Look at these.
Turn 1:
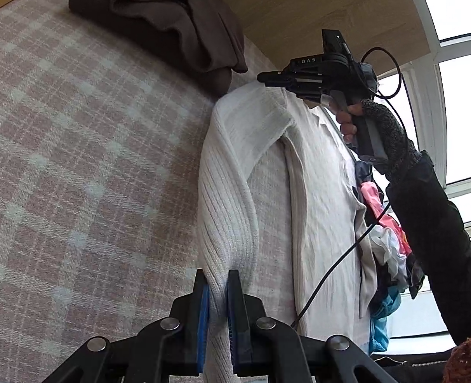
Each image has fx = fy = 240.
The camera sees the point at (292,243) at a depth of 33.5 centimeters.
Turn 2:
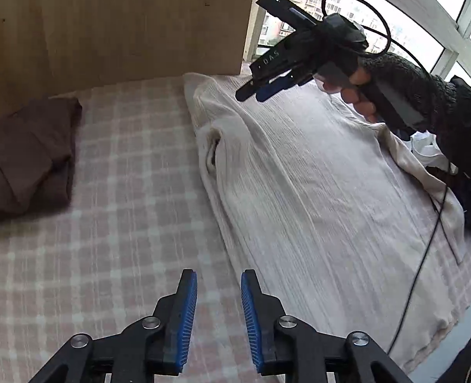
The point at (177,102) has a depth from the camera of 35.0 centimeters.
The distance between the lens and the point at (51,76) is 28.6 centimeters.
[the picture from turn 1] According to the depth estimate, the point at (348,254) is 53.8 centimeters from the camera.
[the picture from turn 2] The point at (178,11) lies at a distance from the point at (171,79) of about 12.9 centimeters.
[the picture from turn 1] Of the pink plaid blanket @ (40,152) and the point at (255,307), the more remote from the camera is the pink plaid blanket @ (40,152).
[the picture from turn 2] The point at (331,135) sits 37.8 centimeters from the camera.
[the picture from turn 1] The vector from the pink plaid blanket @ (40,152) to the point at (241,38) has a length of 31.3 centimeters.
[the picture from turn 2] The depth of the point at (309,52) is 19.0 centimeters.
